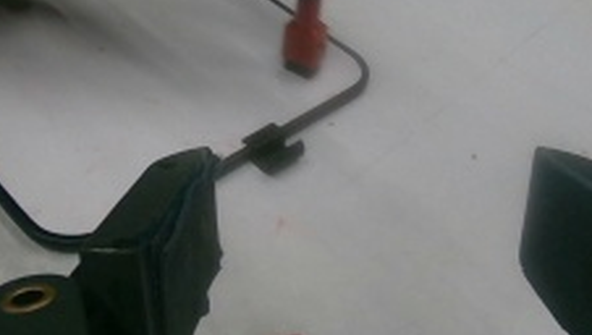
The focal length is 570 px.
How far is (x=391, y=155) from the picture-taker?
0.232 m

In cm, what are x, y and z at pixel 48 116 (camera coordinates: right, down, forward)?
(-9.3, -1.9, 21.9)

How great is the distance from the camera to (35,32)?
0.251m

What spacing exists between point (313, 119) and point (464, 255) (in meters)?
0.082

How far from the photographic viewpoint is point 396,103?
255 millimetres

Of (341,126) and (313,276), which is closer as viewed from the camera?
(313,276)

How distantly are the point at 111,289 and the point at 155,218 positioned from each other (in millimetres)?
11

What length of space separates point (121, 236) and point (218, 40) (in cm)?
20.3

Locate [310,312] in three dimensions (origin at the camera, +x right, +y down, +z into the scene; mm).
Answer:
(5, 46, 179)

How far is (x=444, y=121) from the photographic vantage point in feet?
0.822

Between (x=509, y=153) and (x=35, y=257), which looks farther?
(x=509, y=153)

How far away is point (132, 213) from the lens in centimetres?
7.9

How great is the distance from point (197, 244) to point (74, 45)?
0.189 meters

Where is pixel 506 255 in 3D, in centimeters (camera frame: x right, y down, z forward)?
(7.8, 3.2, 20.4)

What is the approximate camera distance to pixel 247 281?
7.26 inches

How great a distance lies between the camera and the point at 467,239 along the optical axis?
207 mm

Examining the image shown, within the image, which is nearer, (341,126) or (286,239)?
(286,239)

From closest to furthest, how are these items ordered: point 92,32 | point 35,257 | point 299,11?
point 35,257
point 299,11
point 92,32

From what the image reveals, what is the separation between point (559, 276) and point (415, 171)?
13.8 centimetres

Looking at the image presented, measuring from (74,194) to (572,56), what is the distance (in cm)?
25.8

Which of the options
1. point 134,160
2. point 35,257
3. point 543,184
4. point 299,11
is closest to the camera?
point 543,184

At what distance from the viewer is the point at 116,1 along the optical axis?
27.5 centimetres

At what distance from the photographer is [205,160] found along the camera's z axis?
9.6 centimetres
